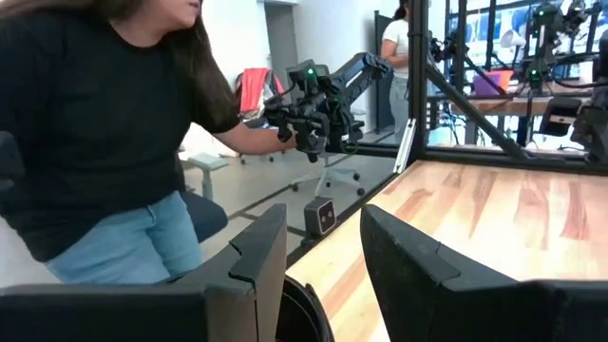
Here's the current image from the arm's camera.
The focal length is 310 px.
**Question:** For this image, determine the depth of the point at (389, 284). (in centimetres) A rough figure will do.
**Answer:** 8 cm

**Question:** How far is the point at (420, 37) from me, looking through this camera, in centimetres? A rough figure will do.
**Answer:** 71 cm

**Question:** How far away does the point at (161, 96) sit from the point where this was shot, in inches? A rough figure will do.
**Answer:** 25 in

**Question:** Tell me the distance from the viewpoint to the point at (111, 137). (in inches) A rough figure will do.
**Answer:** 23 in

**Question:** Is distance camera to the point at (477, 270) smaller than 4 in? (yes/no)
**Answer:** Yes

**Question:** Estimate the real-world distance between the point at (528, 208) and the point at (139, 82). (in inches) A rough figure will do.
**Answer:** 29 in

